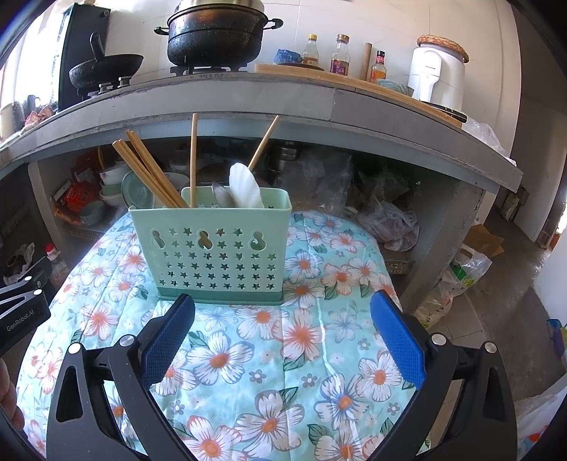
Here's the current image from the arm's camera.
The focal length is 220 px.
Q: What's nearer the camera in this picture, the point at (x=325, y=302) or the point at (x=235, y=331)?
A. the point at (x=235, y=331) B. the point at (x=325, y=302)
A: A. the point at (x=235, y=331)
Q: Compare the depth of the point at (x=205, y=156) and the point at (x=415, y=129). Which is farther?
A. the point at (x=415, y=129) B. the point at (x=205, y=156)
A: B. the point at (x=205, y=156)
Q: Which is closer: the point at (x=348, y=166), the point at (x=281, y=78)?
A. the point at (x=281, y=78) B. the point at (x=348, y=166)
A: A. the point at (x=281, y=78)
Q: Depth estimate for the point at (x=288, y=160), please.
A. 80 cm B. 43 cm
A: A. 80 cm
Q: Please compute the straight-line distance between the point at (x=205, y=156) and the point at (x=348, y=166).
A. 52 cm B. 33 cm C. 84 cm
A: A. 52 cm
